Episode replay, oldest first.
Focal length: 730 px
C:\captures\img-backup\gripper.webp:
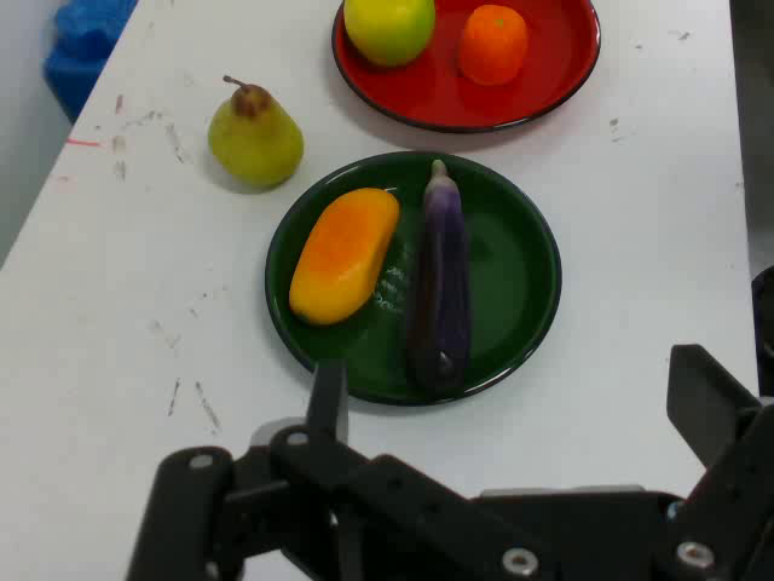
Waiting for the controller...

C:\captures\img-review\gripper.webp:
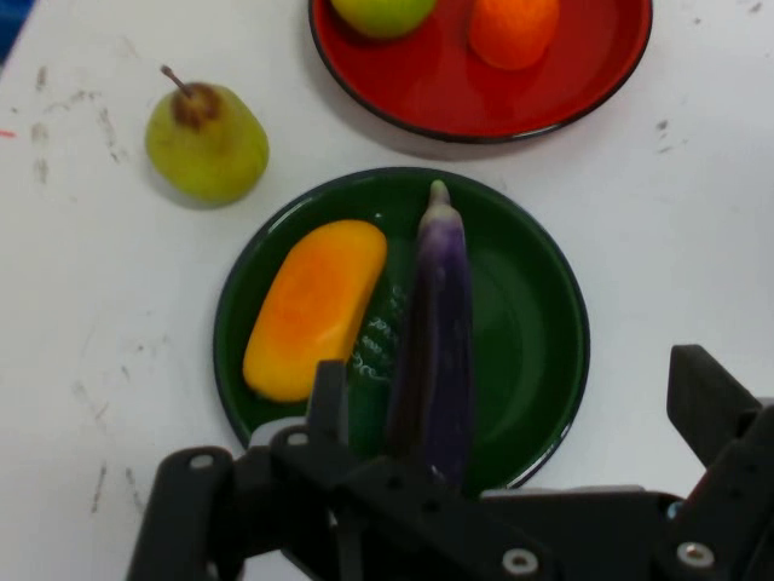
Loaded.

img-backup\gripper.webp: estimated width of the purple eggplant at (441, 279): 4.0 centimetres.
